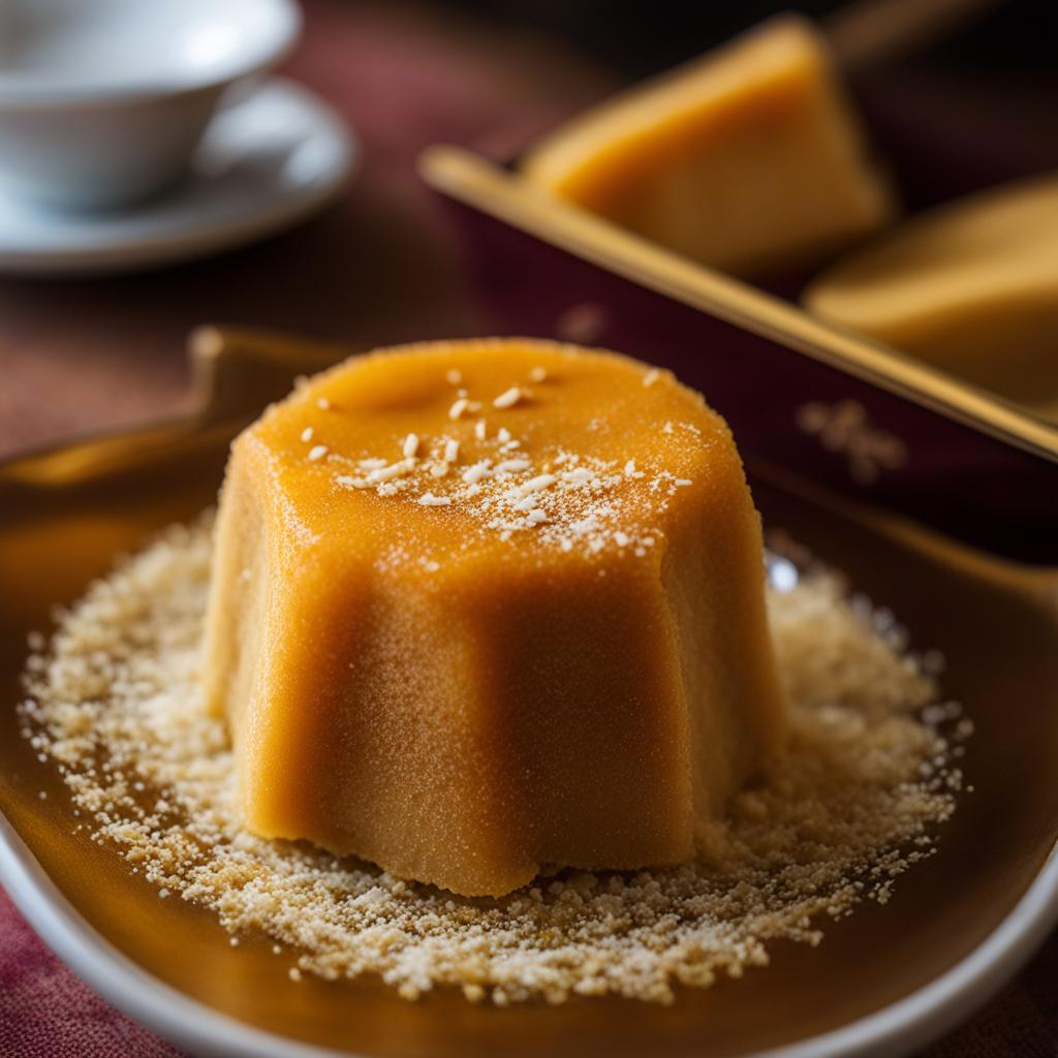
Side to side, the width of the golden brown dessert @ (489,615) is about 6 centimeters.
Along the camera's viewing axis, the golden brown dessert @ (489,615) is 25 centimeters out.
